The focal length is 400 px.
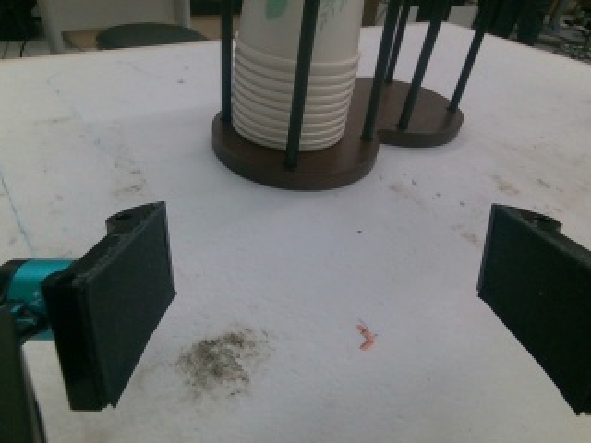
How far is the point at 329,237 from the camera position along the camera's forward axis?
19.5 centimetres

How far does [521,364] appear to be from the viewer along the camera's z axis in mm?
150

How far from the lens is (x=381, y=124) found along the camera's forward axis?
28.4 cm

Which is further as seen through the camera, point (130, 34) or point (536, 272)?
point (130, 34)

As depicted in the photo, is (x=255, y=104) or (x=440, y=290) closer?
(x=440, y=290)

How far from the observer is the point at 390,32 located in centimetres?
22.1

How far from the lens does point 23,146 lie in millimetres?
228

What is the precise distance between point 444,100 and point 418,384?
26.3 centimetres

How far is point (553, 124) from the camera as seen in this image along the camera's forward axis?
35.3cm

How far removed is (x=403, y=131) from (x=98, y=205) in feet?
0.648

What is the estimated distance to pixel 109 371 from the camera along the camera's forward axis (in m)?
0.070

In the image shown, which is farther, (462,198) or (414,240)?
(462,198)

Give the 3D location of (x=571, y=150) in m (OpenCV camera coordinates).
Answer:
(0.216, -0.056, 0.314)

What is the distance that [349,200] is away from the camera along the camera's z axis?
223 mm

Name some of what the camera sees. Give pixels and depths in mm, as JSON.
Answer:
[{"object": "small red fleck", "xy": [366, 336], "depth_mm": 151}]

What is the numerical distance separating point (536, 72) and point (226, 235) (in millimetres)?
474

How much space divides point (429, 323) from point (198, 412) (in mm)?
93

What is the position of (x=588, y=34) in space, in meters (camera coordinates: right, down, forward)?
(2.104, -1.349, 2.886)
